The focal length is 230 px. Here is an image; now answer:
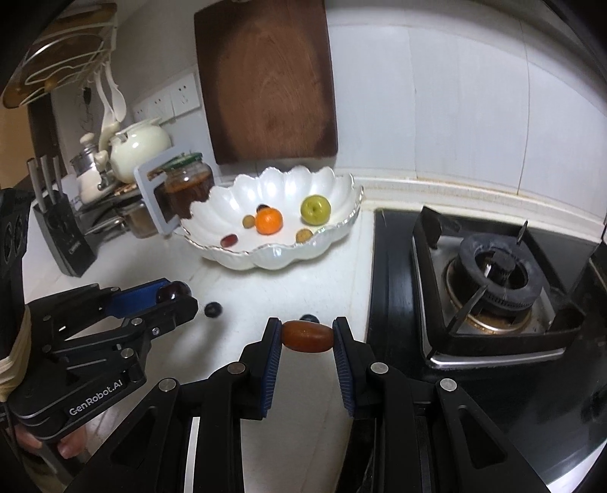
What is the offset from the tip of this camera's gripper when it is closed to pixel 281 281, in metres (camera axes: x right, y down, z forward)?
(-0.033, -0.010, 0.167)

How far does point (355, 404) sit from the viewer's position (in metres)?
0.066

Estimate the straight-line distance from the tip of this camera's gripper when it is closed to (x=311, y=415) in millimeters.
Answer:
100

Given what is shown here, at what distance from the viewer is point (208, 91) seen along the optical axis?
1.162 ft

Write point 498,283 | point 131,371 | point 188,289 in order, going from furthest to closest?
point 498,283
point 188,289
point 131,371

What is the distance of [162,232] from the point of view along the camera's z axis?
1.356ft

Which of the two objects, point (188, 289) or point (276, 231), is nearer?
point (188, 289)

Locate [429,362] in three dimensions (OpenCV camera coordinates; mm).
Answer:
(111, 92, 176)

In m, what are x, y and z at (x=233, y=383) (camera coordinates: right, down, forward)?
(-0.025, 0.042, 0.070)

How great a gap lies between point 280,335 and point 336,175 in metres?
0.406

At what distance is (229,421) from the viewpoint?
5.3 cm

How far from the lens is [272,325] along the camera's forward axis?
11.1 cm

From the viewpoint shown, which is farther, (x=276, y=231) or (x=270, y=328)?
(x=276, y=231)

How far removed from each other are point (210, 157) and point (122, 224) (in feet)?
1.162

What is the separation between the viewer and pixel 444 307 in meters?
0.222

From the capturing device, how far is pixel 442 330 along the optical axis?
157 millimetres

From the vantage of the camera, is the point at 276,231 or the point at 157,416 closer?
the point at 157,416

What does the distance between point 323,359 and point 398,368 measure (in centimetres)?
7.1

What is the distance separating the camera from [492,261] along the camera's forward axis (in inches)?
7.86

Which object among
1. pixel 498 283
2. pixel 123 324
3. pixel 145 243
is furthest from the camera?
pixel 145 243

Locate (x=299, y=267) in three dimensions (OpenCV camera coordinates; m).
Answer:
(-0.009, 0.010, 0.313)

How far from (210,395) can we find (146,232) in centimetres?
53.1

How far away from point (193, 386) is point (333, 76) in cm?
45.9

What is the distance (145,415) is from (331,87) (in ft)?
1.439

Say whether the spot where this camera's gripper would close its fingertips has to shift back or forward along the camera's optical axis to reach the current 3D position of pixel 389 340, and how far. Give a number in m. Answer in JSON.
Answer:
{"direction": "forward", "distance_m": 0.079}

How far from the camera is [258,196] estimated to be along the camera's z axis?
1.470ft

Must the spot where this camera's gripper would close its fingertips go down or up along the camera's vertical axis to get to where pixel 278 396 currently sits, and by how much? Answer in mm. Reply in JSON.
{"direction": "down", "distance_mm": 84}
